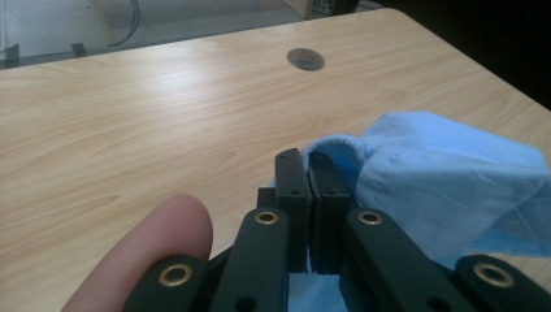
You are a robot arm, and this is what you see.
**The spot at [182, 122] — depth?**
about 263 mm

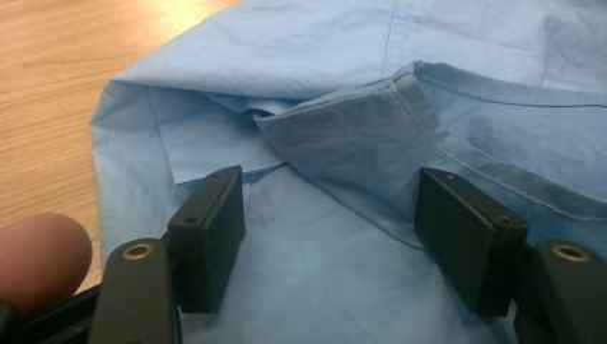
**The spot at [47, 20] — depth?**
about 155 mm

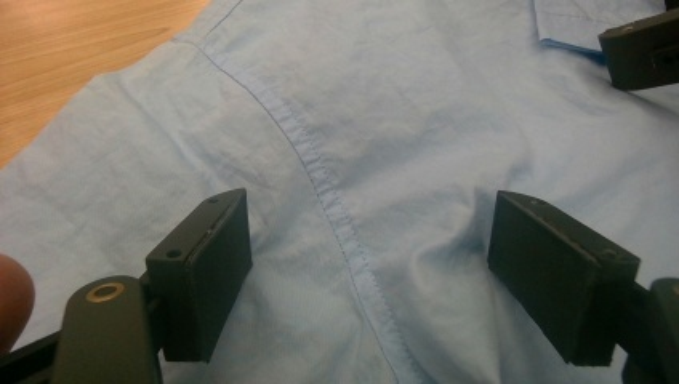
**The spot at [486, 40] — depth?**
about 146 mm

